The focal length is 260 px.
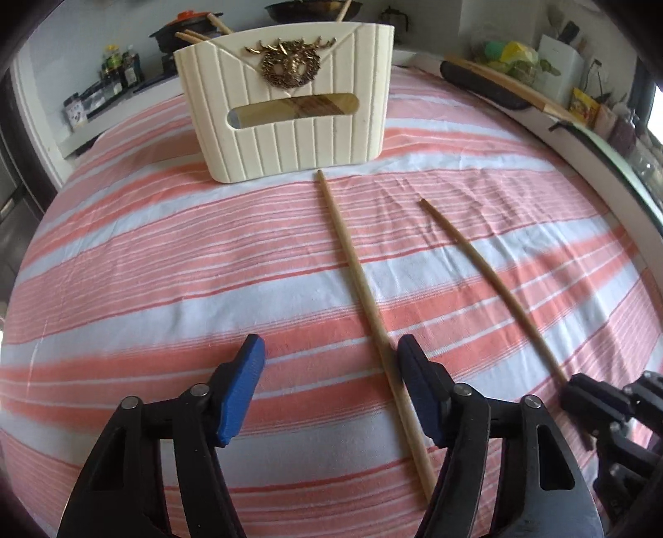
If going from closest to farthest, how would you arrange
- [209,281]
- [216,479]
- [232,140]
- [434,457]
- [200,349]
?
1. [216,479]
2. [434,457]
3. [200,349]
4. [209,281]
5. [232,140]

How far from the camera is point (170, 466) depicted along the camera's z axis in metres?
0.082

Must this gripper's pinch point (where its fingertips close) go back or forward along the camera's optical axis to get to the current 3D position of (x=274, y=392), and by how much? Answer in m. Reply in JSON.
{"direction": "back", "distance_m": 0.023}

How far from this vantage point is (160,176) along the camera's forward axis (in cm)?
20.9

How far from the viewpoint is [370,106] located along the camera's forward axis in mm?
163

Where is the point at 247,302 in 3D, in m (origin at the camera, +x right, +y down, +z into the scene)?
(-0.045, 0.016, 0.134)

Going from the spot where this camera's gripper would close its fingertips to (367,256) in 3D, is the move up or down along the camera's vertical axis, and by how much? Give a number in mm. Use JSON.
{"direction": "up", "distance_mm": 45}

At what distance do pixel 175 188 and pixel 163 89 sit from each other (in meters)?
0.465

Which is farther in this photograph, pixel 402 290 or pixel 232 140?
pixel 232 140

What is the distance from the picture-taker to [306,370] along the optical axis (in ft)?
0.375

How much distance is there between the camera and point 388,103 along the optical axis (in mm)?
294

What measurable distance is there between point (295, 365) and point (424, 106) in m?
0.378

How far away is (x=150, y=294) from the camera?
0.448ft

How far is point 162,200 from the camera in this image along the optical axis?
0.187 metres

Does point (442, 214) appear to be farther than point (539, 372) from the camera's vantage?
Yes

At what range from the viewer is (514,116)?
312 millimetres

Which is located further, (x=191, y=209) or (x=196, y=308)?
(x=191, y=209)

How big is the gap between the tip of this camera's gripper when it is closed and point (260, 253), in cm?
6.7

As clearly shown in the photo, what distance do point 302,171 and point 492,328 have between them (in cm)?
18.1

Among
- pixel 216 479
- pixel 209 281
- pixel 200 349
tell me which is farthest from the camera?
pixel 209 281

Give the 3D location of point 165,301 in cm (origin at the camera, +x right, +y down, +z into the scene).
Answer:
(-10.1, 1.7, 13.4)

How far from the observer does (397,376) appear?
110 mm

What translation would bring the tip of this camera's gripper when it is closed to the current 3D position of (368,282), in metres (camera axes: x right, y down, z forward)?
(0.022, -0.030, 0.011)

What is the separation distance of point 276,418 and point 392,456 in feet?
0.181

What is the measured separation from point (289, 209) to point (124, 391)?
16.2 cm

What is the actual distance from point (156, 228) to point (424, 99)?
1.335 ft

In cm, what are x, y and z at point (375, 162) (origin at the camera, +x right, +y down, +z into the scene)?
(4.1, -9.9, 20.8)
